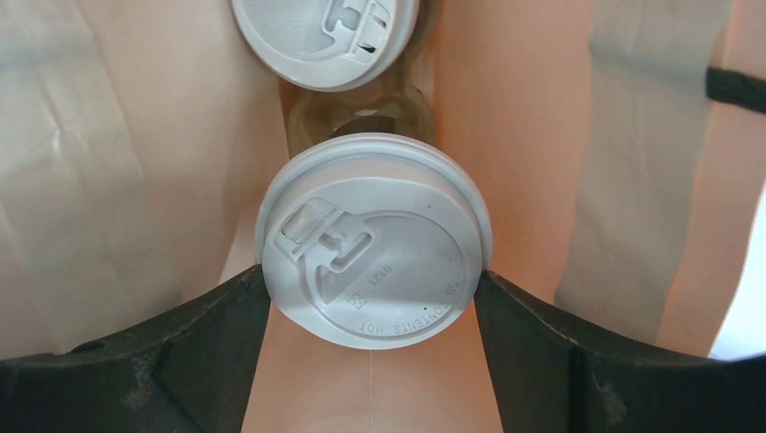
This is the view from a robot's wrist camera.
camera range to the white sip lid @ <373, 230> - 13 centimeters
